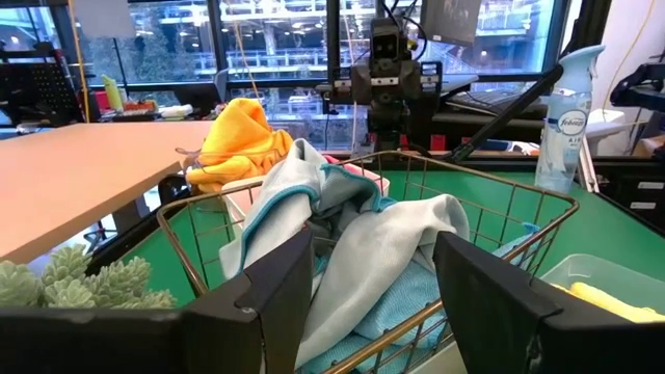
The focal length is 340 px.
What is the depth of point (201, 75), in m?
3.039
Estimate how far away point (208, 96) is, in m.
2.256
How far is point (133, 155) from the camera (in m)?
0.902
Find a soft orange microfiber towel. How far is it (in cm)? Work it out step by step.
Pixel: (243, 149)
Opposite edges: (198, 184), (266, 120)
Span in pixels = sqrt((266 - 198)^2 + (184 - 120)^2) = 93 px
Physical span: about 15.9 cm
Depth = focal length * physical span / span in pixels = 340 * 15.9 / 93 = 58.1 cm
